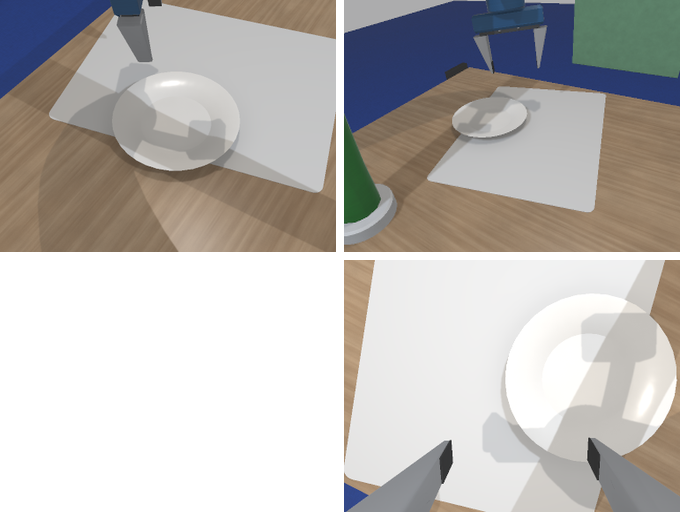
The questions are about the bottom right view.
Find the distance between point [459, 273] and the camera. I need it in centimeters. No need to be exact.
About 25 cm
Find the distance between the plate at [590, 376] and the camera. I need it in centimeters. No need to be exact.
About 25 cm
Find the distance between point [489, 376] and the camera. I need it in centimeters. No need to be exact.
About 26 cm
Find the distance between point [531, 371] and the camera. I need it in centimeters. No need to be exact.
About 25 cm
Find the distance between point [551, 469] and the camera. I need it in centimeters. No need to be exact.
About 27 cm
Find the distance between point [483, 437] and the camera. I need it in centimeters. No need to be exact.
About 27 cm
